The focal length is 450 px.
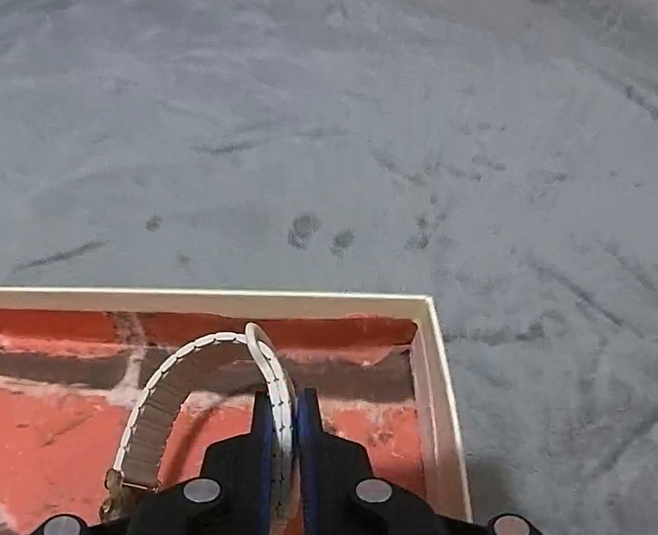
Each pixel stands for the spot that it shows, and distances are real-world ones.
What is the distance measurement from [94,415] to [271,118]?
225 millimetres

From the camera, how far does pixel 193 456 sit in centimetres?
14.9

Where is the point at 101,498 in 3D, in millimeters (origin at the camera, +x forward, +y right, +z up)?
(133, -82, -85)

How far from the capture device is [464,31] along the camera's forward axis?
47.2 cm

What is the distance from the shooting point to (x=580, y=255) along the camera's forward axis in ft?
0.775

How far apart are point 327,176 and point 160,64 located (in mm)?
225

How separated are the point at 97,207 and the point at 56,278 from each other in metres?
0.054

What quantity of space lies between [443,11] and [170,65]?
1.233ft

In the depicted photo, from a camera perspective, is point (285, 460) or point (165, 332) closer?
point (285, 460)

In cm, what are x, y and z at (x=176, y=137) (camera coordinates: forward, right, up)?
(28.1, -10.1, 8.9)

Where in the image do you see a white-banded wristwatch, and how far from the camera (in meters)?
(163, 405), 0.125 meters

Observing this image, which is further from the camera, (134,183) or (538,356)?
(134,183)

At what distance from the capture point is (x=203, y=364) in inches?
5.07

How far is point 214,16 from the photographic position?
18.03 inches

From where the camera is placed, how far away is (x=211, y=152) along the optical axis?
271mm

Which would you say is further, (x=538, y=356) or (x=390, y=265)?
(x=390, y=265)

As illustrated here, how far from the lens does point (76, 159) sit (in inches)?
10.48

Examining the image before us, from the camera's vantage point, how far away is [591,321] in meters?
0.206
